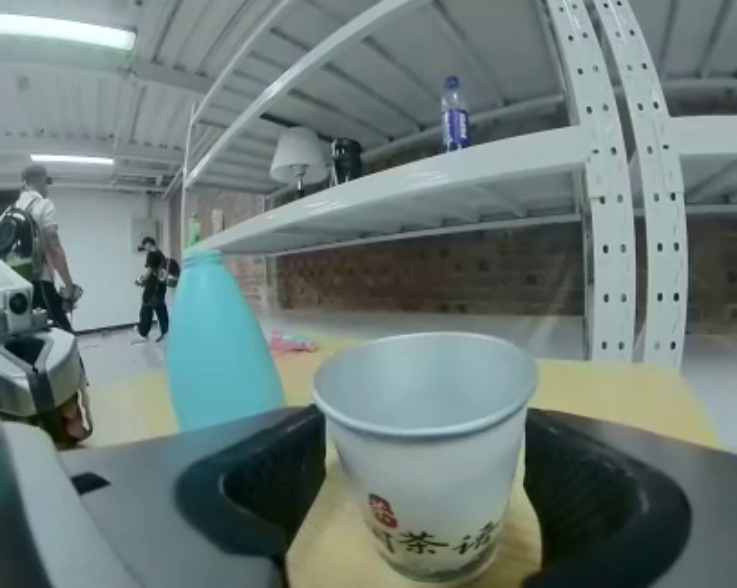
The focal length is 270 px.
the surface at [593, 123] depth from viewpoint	225 millimeters.
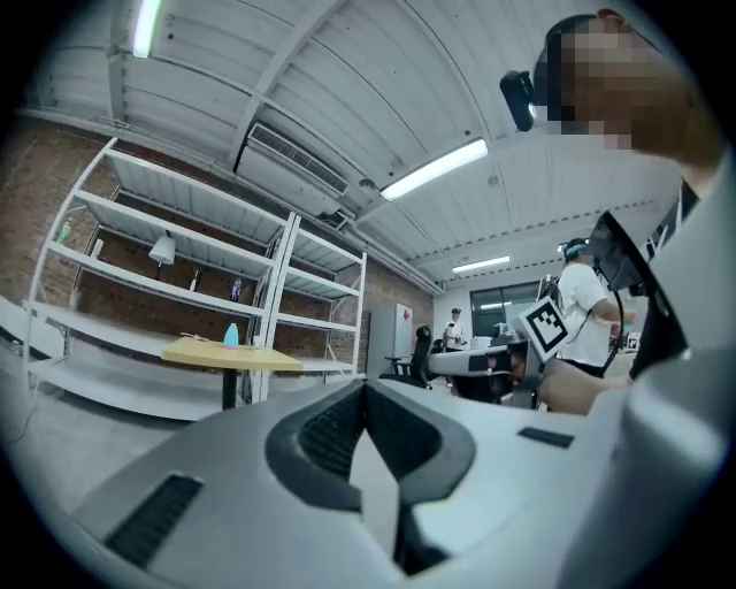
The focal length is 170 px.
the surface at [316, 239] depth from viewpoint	1712 millimeters.
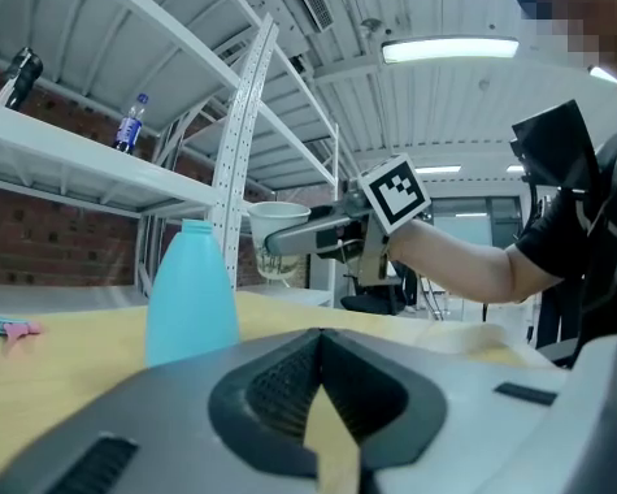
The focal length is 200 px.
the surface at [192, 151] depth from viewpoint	981 millimeters.
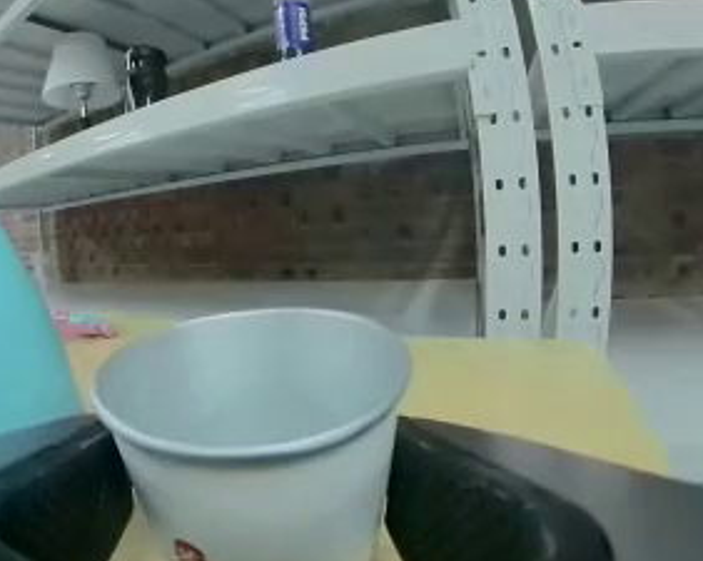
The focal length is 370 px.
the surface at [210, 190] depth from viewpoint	1201 millimeters.
